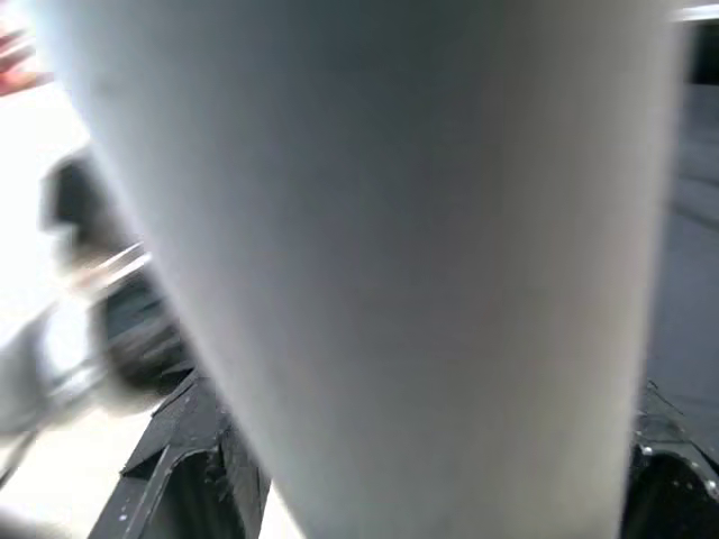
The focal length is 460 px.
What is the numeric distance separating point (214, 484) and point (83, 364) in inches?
7.94

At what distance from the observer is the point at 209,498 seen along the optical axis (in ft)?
0.213

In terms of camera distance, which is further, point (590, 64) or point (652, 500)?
point (652, 500)

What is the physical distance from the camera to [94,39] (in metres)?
0.041

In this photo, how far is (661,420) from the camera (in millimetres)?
65

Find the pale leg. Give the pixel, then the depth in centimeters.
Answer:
(372, 248), 4.3 centimeters

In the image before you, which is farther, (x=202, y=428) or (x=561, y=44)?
(x=202, y=428)

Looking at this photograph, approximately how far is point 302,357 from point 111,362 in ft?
0.557

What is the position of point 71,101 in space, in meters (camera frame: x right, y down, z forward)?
(-0.031, -0.018, 0.048)

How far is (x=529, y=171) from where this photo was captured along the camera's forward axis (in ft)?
0.135

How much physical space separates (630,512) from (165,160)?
0.079m

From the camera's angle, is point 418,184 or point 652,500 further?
point 652,500

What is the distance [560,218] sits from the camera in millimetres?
44

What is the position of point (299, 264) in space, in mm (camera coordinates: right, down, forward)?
(-6, 0, 45)

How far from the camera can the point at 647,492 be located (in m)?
0.064

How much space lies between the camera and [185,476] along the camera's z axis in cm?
6.2

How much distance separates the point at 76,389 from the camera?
22.9 centimetres

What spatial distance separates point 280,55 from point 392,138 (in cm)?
1.1
